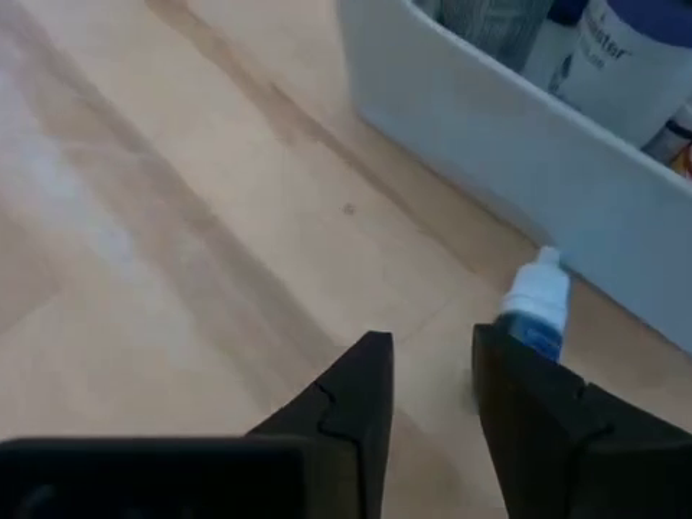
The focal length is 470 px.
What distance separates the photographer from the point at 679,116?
0.117m

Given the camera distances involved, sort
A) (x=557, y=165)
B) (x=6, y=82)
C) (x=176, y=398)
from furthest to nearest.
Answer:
(x=6, y=82) > (x=176, y=398) > (x=557, y=165)

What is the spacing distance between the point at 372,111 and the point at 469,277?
0.066 meters

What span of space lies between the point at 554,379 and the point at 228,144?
0.137 m

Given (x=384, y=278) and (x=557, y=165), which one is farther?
(x=384, y=278)

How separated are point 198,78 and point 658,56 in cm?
15.4

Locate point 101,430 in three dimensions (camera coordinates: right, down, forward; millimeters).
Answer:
(-65, 46, 131)

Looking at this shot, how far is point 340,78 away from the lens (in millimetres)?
184

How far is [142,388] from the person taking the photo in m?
0.135

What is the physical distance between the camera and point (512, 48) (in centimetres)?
15.3

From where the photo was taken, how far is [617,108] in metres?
0.117

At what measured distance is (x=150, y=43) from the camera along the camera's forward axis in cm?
19.2

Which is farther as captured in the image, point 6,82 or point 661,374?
point 6,82

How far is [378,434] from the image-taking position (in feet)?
0.248

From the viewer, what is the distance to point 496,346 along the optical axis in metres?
0.089

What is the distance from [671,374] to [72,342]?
0.178 meters

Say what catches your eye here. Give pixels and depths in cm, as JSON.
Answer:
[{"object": "blue label", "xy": [542, 336], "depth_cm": 11.5}]

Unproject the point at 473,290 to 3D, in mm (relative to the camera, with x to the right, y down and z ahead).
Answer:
(41, 10, 146)
